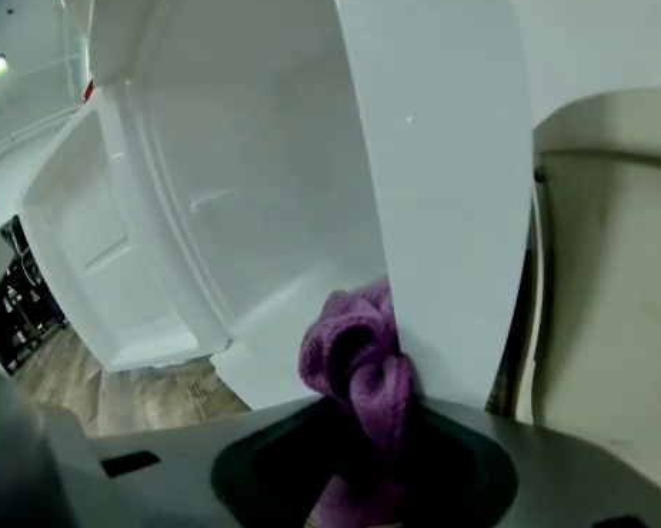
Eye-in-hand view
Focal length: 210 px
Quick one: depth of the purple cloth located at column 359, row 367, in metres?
0.084 metres
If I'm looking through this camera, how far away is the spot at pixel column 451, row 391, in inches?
2.8 inches
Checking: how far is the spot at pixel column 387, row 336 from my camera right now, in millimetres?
81 millimetres
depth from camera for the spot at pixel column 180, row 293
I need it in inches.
10.1 inches
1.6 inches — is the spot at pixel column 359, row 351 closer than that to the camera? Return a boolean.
false
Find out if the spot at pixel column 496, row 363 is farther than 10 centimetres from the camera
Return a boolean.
false
